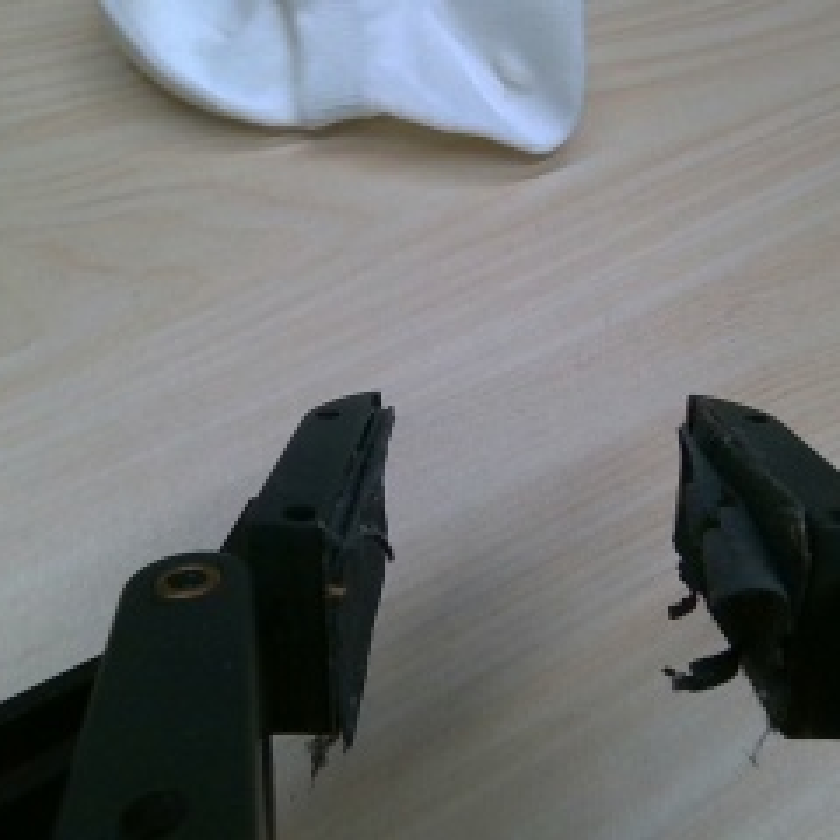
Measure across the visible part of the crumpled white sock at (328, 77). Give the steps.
True span ≈ 9.8 cm
Endpoints: (155, 77), (582, 77)
Span in pixels = 582 − 155 = 427 px
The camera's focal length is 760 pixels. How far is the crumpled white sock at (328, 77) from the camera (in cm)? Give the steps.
Depth = focal length × true span ÷ span in pixels = 760 × 9.8 ÷ 427 = 17.4 cm
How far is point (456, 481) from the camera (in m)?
0.137
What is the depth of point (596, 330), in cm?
15.8
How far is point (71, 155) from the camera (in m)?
0.163
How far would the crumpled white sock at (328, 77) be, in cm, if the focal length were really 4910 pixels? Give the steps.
Depth = focal length × true span ÷ span in pixels = 4910 × 9.8 ÷ 427 = 112.7 cm
